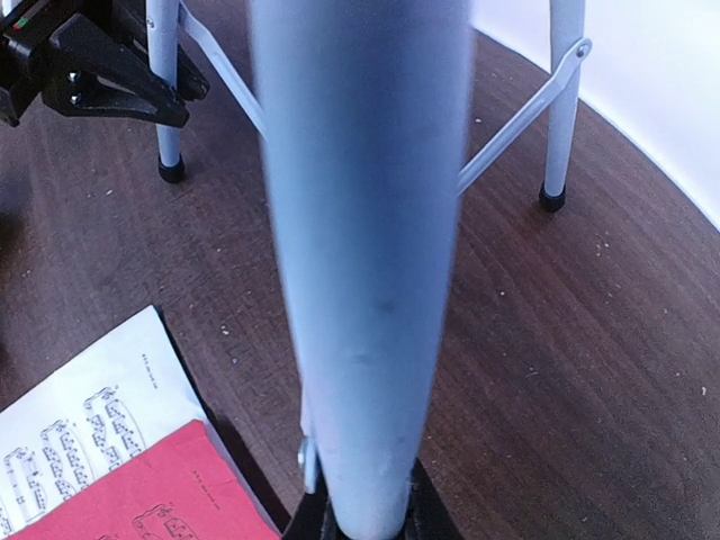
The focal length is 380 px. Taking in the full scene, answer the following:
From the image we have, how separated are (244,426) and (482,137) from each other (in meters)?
0.26

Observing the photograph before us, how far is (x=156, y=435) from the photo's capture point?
175mm

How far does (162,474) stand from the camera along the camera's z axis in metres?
0.17

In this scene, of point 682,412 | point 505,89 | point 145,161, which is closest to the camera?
point 682,412

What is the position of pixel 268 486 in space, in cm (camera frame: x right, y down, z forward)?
(-5.0, 11.3, 17.0)

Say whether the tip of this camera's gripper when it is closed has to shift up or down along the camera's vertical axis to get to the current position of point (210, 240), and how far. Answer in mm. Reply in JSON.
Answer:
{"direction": "up", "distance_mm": 72}

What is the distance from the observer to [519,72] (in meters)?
0.33

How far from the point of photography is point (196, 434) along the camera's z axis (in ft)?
0.58

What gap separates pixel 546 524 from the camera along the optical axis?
0.529 feet

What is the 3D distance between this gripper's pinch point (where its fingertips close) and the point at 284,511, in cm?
11.0

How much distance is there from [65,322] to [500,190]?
31.9 cm

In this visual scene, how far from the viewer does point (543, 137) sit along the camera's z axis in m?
0.29

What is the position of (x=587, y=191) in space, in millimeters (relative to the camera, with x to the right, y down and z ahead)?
(176, -60, 264)

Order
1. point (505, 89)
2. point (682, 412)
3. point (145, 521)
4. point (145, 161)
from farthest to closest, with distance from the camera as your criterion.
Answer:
point (505, 89)
point (145, 161)
point (682, 412)
point (145, 521)

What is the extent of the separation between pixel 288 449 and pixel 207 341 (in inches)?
3.01

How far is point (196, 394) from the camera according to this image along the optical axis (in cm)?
19.1

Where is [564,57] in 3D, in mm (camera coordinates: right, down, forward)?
(87, -92, 135)

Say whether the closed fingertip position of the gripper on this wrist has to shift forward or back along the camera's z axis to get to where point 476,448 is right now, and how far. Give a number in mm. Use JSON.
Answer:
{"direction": "forward", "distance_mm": 90}

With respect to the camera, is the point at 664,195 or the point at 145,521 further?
the point at 664,195

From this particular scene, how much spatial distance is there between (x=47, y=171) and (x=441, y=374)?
37.3 cm

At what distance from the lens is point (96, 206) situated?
0.24 m

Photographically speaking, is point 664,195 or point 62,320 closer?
point 62,320

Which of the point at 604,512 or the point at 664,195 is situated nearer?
the point at 604,512

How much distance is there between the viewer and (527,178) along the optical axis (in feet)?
0.87

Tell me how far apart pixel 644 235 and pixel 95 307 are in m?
0.41

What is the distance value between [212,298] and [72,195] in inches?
6.87

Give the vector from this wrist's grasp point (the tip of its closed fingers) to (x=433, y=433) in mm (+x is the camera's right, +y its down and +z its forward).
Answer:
(34, 33, 94)
